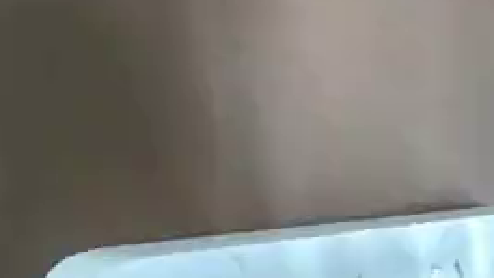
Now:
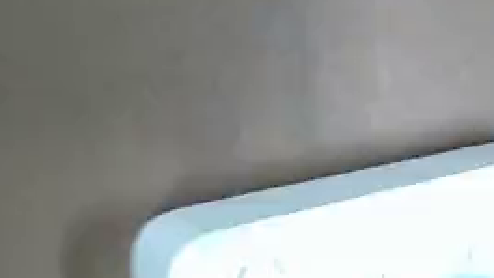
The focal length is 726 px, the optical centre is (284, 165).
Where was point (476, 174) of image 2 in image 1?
[457, 223]
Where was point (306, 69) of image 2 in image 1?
[255, 99]
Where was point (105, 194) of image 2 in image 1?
[1, 222]
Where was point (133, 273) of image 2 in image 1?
out of view
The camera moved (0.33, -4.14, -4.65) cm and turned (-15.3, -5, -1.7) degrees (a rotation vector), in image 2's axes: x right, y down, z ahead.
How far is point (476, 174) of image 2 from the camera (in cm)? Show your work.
In image 1: (457, 223)
Lens distortion: small
Corrected for the turn = (457, 223) rotated by (15.3, 5, 1.7) degrees = (530, 33)
Parallax in y = 33 - 174 = -141 px
Pixels from centre = 33 - 165 = -132 px
Depth = (focal length * move down - pixels from centre * move ahead) / parallax = (726 * (-4.14) - (-132) * (-4.65)) / (-141) = (-3005.64 - 613.8) / (-141) = -3619.44 / (-141) = 25.7 cm
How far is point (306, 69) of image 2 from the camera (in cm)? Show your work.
In image 1: (255, 99)
Lens distortion: small
Corrected for the turn = (255, 99) rotated by (15.3, 5, 1.7) degrees = (324, -106)
Parallax in y = -106 - 69 = -175 px
Pixels from centre = -106 - 165 = -271 px
Depth = (focal length * move down - pixels from centre * move ahead) / parallax = (726 * (-4.14) - (-271) * (-4.65)) / (-175) = (-3005.64 - 1260.15) / (-175) = -4265.79 / (-175) = 24.4 cm
